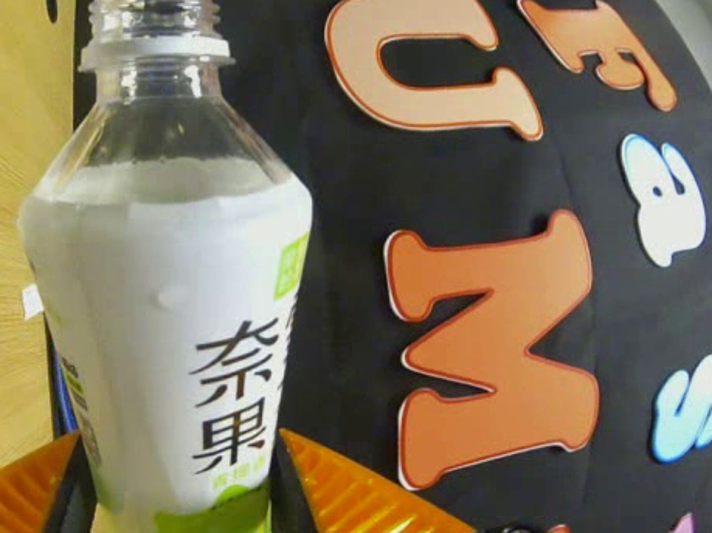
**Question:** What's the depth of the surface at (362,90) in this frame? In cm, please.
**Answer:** 61.5 centimeters.

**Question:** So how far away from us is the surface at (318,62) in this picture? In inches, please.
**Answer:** 23.9 inches.

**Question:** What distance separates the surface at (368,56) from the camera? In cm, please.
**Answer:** 62.7 centimeters.

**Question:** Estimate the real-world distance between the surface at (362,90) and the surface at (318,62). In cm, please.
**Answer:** 7.1 centimeters.

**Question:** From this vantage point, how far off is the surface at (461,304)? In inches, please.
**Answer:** 23.5 inches.

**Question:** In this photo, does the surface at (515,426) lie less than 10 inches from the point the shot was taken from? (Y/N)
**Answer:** N.

